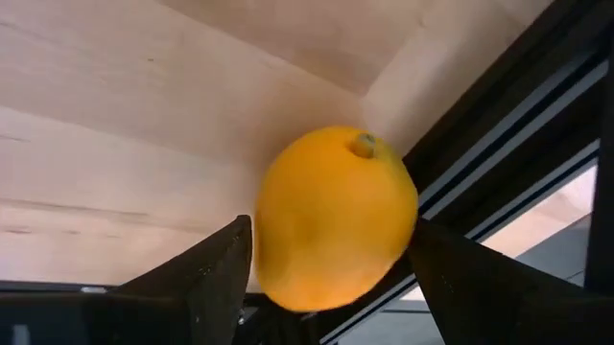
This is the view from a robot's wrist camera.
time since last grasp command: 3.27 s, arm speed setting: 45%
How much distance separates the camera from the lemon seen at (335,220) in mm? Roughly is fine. about 90 millimetres
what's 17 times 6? 102
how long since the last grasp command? It's been 3.27 s since the last grasp command.
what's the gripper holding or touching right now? It has a round yellow-orange fruit between its fingers.
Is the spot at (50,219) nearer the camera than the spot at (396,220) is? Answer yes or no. no
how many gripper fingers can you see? Two
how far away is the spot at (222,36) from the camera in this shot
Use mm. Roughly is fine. about 86 millimetres
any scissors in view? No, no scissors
